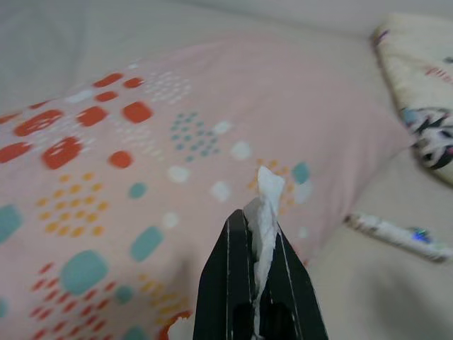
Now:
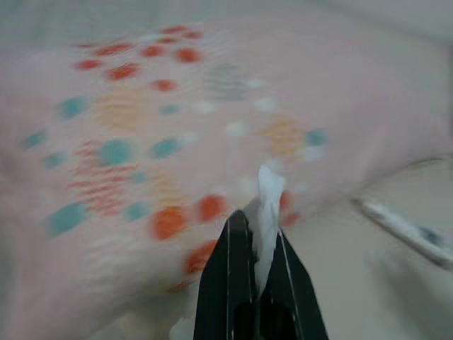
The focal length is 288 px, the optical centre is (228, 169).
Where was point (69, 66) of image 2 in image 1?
out of view
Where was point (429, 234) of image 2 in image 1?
[420, 233]
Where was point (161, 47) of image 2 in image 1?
[100, 106]
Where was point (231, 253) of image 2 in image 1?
on the gripper
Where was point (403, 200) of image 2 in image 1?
[383, 203]
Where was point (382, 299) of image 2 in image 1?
[402, 319]
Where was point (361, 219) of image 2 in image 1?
[354, 236]
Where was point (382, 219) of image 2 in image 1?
[376, 231]
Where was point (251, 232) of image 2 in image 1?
on the gripper
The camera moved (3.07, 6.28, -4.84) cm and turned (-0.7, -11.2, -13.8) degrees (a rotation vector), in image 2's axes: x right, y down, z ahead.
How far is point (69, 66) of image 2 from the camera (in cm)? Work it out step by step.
Same point in image 1: out of view, so can't triangulate
Depth by eye ≈ 32.0 cm
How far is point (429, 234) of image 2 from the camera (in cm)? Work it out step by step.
Same point in image 1: (420, 233)
Lens distortion: small
Without the rotation = (420, 233) rotated by (0.7, 11.2, 13.8) degrees = (487, 298)
Disparity in y = 298 - 234 = 64 px
Pixels from centre = 298 - 169 = 129 px
Depth = (focal length * move down - pixels from centre * move ahead) / disparity = (288 * 6.28 - 129 * (-4.84)) / 64 = (1808.64 - (-624.36)) / 64 = 2433 / 64 = 38.0 cm
